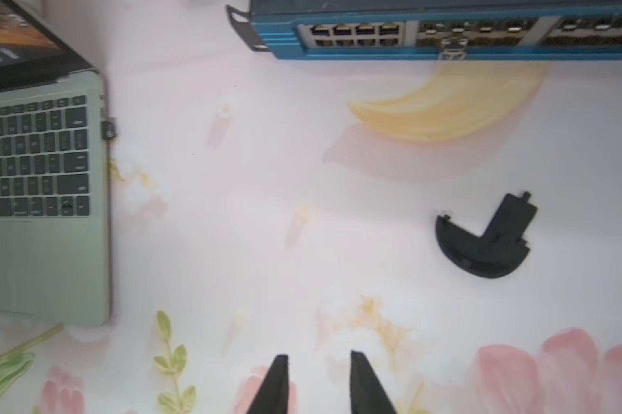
Question: Gripper needs to go left or right to reach the laptop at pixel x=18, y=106?
A: right
B: left
Answer: B: left

Question: remaining end effector advance to the laptop?
A: 12.1 centimetres
B: 21.2 centimetres
Answer: B: 21.2 centimetres

Question: Should the arm shift up or down, in the image from its camera, to be aimed at the laptop?
A: down
B: up
Answer: B: up

